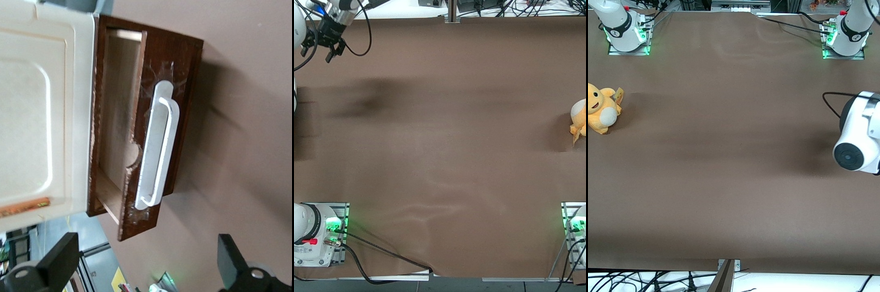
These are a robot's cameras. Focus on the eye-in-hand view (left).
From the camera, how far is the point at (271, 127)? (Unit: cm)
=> 34.9 centimetres.
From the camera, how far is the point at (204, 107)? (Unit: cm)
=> 45.9 centimetres.
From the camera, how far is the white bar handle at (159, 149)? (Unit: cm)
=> 35.4 centimetres.
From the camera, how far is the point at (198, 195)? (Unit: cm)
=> 50.4 centimetres.
